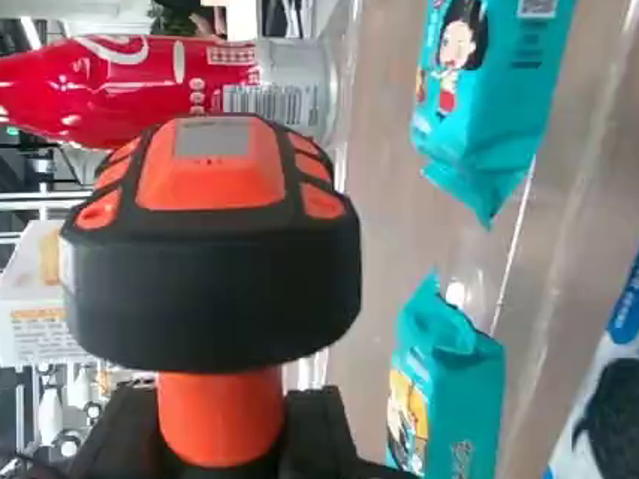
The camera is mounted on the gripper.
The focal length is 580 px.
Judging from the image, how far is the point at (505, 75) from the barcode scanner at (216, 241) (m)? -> 0.145m
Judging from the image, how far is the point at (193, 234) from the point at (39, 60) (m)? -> 0.196m
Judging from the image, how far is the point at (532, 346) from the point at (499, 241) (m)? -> 0.075m
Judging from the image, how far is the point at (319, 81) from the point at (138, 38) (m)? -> 0.081m
